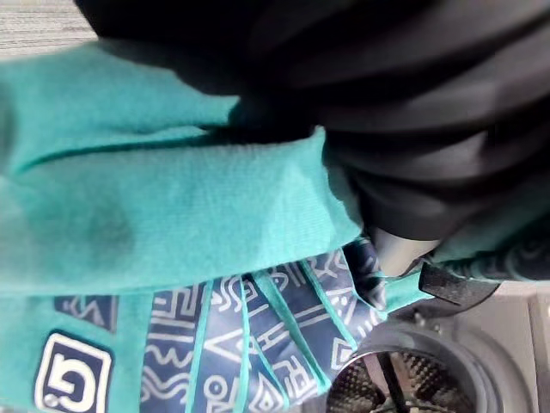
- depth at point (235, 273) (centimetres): 7.7
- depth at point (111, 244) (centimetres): 6.7
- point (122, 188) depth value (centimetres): 6.8
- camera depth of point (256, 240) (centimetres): 7.4
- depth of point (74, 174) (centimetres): 7.0
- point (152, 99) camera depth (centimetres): 6.8
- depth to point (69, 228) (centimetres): 6.8
